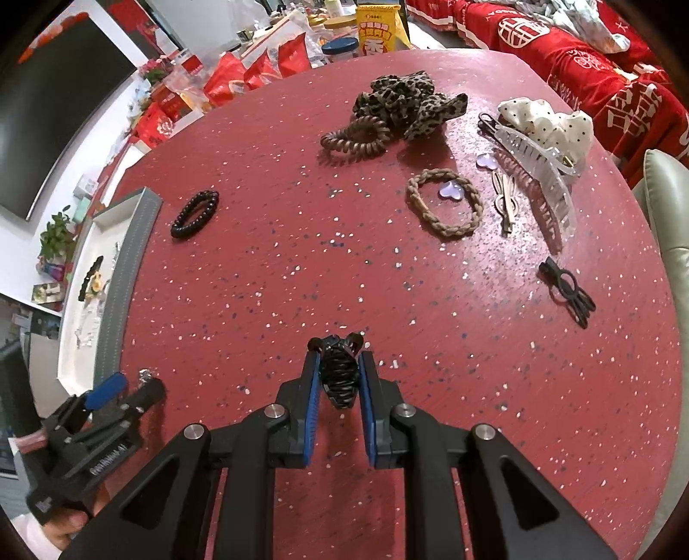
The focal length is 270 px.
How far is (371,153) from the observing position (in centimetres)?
19.5

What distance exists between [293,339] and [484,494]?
14.3 centimetres

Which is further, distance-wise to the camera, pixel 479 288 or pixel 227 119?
pixel 227 119

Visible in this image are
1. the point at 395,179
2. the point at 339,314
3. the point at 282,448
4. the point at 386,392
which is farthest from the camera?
the point at 395,179

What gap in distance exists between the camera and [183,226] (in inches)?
9.45

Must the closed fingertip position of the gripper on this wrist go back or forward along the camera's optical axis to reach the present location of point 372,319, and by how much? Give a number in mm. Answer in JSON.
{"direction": "forward", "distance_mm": 30}

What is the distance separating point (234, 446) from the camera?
2.26 inches

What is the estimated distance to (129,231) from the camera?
0.749 ft

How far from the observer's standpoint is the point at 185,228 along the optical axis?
22.5cm

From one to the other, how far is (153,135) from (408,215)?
2326 mm

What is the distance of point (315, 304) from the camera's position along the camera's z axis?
17.3 cm

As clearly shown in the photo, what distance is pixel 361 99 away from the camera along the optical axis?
19.1cm

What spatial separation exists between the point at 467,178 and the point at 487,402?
0.517 feet

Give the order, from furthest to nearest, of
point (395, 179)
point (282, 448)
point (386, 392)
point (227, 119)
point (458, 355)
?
point (227, 119) > point (395, 179) > point (458, 355) > point (386, 392) > point (282, 448)

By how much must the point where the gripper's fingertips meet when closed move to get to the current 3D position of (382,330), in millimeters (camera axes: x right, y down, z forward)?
(26, -15, 27)

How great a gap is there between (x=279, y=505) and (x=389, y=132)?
0.29 metres

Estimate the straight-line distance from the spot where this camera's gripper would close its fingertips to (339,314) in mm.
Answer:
43

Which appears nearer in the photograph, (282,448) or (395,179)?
(282,448)

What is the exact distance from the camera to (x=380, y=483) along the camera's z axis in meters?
0.13

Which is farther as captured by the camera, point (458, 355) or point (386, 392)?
point (458, 355)

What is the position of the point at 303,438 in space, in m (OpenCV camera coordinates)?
(-0.009, 0.040, 0.065)

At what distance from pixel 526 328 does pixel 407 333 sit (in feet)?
0.25

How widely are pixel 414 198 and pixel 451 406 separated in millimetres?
135

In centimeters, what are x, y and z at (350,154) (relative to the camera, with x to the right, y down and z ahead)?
(1.1, -12.1, 20.6)

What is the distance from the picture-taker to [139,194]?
0.26 meters

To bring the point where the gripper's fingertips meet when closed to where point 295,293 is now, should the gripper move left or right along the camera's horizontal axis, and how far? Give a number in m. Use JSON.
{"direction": "left", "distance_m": 0.030}

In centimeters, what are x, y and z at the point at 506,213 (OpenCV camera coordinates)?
(11.7, -5.6, 15.0)
